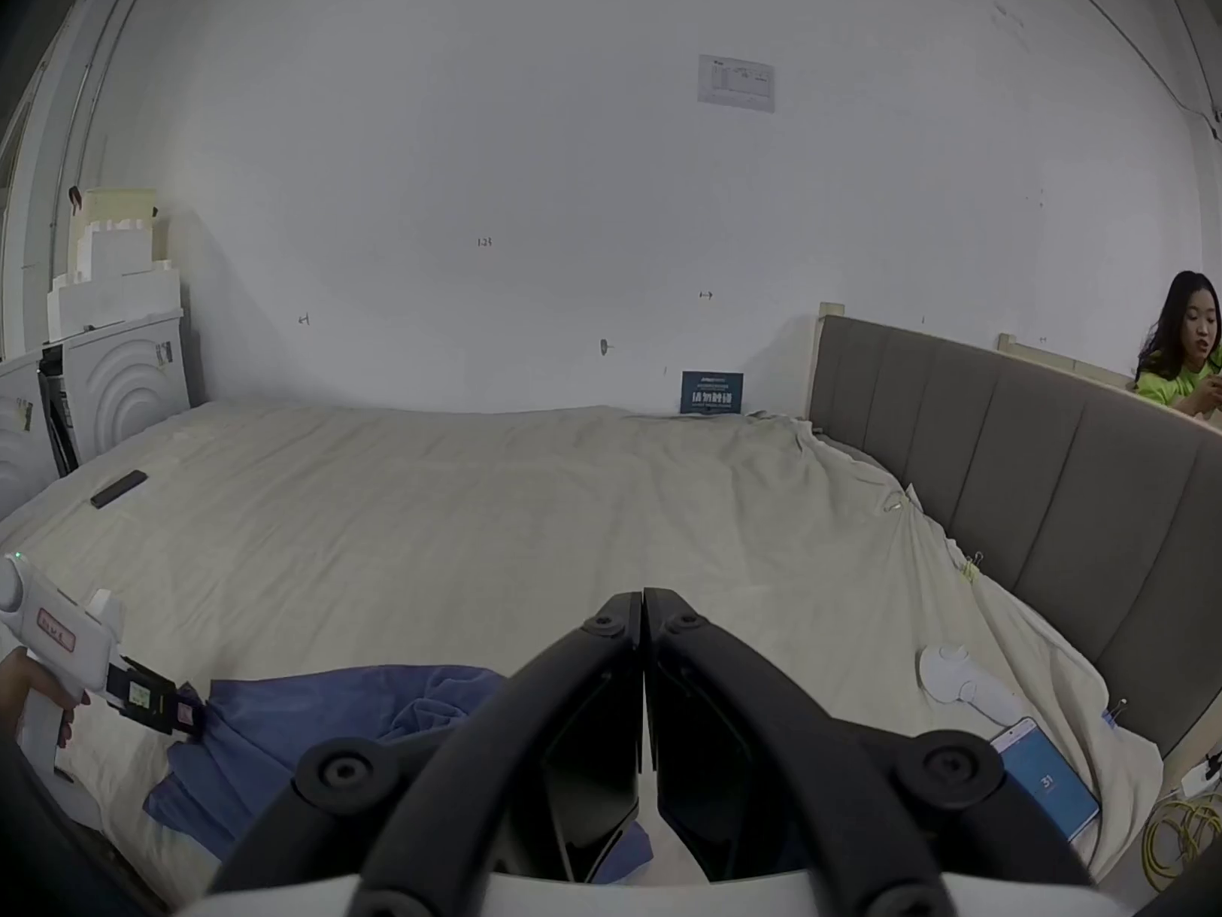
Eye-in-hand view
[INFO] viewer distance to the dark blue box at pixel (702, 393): 48.0 inches.
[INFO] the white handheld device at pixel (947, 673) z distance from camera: 11.9 inches.
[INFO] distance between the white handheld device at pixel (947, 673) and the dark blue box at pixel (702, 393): 38.6 inches.
